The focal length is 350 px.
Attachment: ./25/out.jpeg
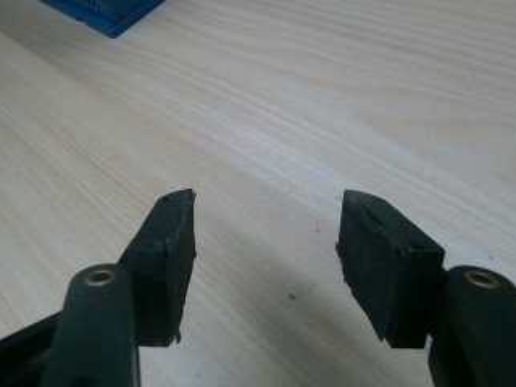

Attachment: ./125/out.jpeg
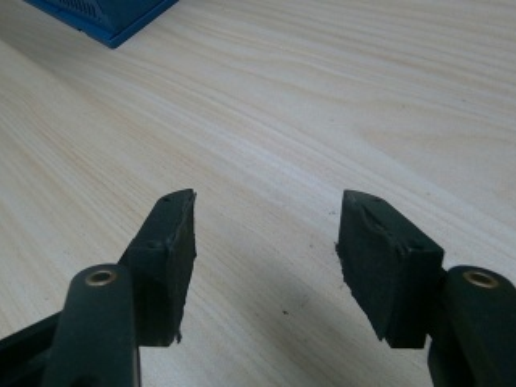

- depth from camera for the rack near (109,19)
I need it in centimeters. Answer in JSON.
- {"value_cm": 23.0}
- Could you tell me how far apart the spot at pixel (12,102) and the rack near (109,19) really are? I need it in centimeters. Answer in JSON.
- {"value_cm": 8.6}
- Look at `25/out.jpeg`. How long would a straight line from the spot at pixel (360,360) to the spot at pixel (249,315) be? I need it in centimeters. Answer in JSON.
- {"value_cm": 4.0}
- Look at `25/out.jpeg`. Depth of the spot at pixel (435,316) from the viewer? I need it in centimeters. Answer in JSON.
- {"value_cm": 7.1}
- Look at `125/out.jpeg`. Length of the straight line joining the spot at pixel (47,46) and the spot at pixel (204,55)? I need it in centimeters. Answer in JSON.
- {"value_cm": 13.5}
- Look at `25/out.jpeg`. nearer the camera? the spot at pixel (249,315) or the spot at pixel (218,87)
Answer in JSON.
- {"value": "spot at pixel (249,315)"}
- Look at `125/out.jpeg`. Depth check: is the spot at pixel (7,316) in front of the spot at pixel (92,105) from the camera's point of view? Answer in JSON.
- {"value": true}
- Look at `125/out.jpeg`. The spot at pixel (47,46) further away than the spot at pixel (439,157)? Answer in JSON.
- {"value": true}
